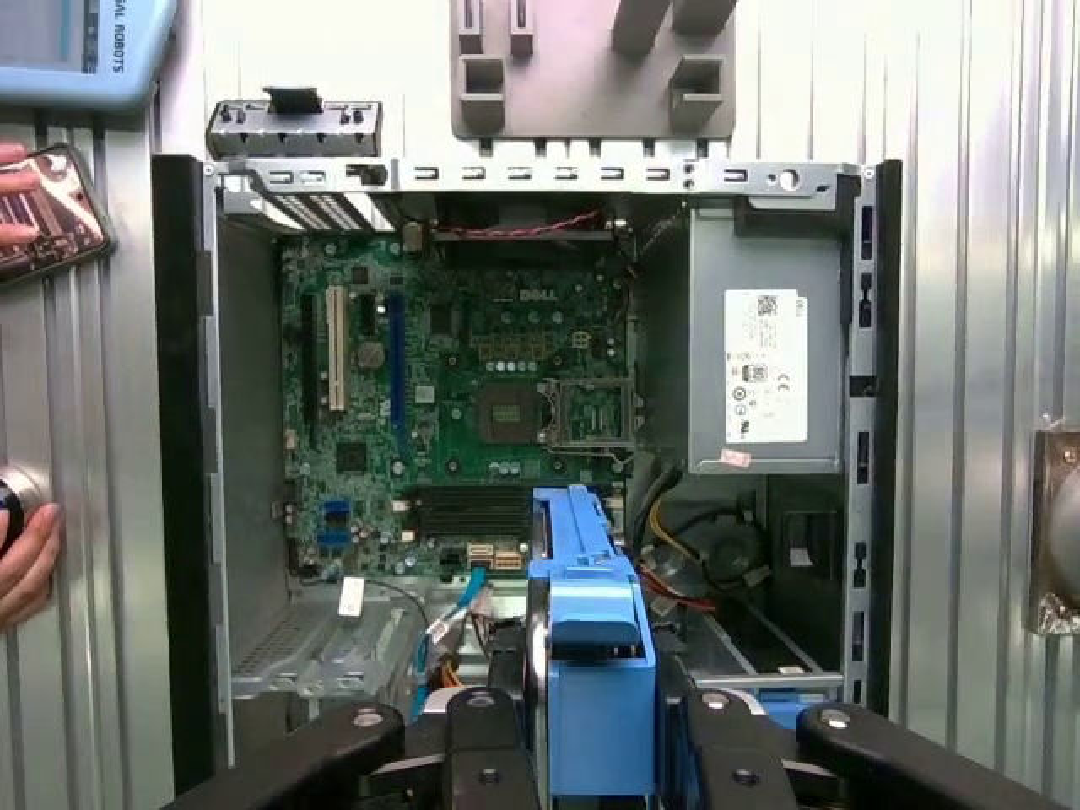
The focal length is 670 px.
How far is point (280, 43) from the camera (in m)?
0.475
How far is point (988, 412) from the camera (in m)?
0.506
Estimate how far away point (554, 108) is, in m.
0.478
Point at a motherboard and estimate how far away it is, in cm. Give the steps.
Location: (459, 380)
Opposite edges: (286, 407), (637, 407)
Span in pixels = 637 − 286 = 351 px
Physical span ≈ 24.7 cm
Depth = focal length × physical span / span in pixels = 670 × 24.7 / 351 = 47.1 cm
